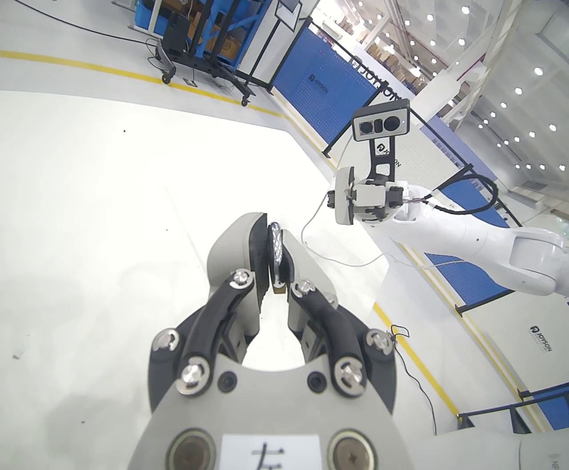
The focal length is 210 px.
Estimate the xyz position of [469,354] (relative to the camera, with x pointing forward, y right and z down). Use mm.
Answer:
(2398, 2352, 1453)

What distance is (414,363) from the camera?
1.698 metres

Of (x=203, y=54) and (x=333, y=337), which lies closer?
(x=333, y=337)

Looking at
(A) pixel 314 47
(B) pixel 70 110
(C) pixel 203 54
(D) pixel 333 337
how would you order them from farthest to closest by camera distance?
1. (A) pixel 314 47
2. (C) pixel 203 54
3. (B) pixel 70 110
4. (D) pixel 333 337

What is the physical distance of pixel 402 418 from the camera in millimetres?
1283

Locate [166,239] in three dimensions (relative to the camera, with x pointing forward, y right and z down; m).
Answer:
(0.275, -0.143, 0.006)

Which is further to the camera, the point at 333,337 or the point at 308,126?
the point at 308,126

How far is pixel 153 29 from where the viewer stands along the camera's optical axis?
214.0 cm

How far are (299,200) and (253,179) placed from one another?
0.137 meters

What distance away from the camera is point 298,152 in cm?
71.6

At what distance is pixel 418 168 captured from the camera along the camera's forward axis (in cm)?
263.2

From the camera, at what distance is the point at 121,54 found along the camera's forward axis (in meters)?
1.680

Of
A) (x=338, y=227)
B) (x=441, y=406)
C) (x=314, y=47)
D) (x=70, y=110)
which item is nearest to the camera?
(x=70, y=110)

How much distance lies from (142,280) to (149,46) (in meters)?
2.920

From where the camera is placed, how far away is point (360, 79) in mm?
2712

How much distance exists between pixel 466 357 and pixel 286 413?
348.4 cm

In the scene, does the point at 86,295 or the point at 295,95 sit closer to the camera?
the point at 86,295

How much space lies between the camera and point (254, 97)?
293.6cm

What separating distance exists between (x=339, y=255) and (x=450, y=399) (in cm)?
226.5

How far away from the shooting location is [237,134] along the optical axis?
536 millimetres

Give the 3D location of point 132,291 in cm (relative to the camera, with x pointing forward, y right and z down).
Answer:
(22.1, -15.4, 6.0)

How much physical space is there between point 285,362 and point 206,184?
30.7 centimetres

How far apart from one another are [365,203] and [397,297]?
2.374 meters
